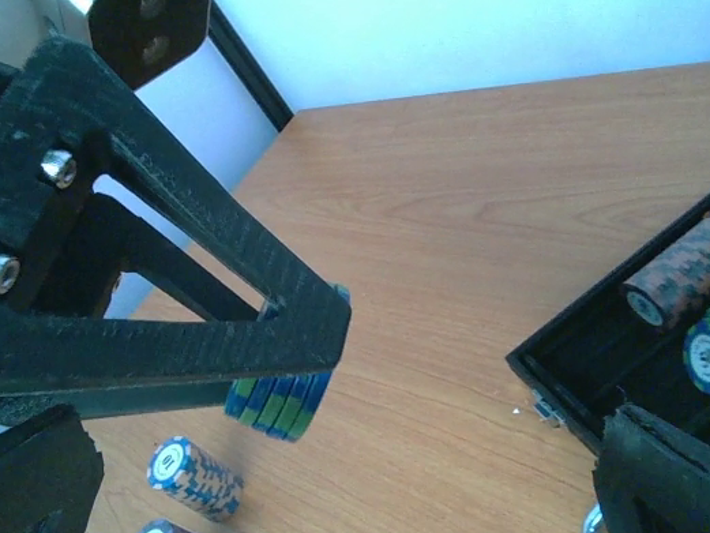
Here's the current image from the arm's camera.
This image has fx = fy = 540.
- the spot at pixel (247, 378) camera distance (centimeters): 11.3
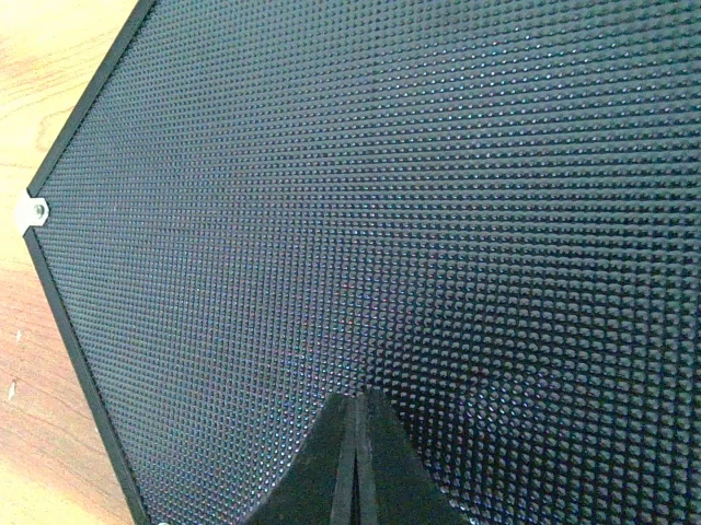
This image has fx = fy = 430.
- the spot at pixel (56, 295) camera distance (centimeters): 16.1
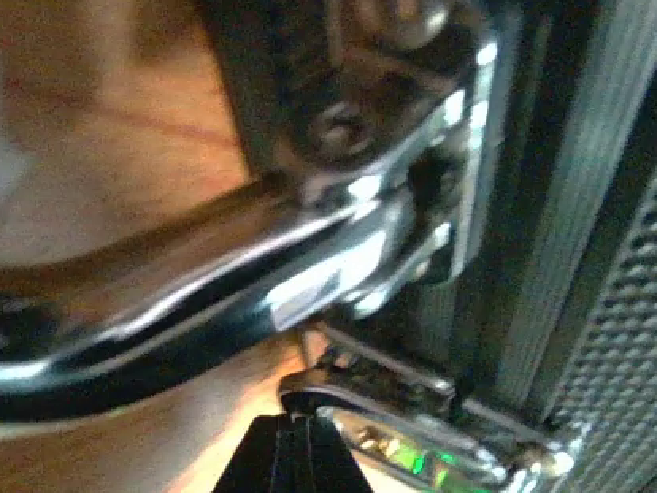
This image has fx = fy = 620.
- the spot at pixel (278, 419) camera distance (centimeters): 8.8
